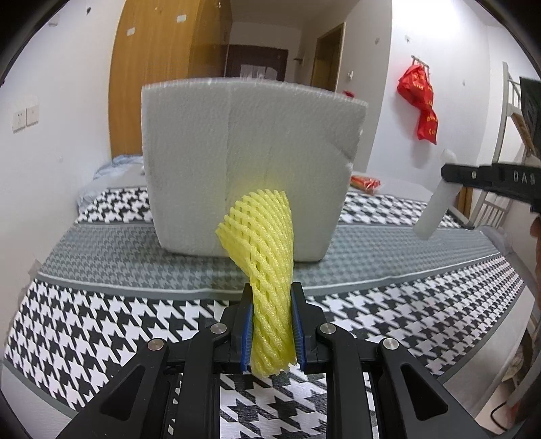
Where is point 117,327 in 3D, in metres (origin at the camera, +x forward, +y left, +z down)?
(0.121, 0.125, 0.074)

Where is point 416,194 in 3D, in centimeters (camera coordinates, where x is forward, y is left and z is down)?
(49.6, -42.4, -11.9)

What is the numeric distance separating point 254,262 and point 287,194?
0.229 feet

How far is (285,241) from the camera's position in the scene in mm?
123

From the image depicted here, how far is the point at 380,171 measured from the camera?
134.8cm

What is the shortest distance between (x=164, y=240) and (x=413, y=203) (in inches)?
20.46

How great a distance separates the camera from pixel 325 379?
4.55 inches

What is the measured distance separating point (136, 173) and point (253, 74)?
3570 millimetres

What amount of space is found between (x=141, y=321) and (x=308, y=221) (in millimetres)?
164

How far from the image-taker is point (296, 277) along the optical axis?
0.20 metres

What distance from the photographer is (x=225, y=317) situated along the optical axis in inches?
3.54

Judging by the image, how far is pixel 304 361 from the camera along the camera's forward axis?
6.6 cm

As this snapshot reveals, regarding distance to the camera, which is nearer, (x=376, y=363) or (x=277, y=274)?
(x=376, y=363)

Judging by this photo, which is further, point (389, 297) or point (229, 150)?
point (389, 297)

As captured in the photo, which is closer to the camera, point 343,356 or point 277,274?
point 343,356

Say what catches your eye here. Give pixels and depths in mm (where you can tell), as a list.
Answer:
- yellow foam mesh sleeve (267, 256)
- open white polystyrene box (243, 162): 135 mm

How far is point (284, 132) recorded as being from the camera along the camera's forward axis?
0.410 feet

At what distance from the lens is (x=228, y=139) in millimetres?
124
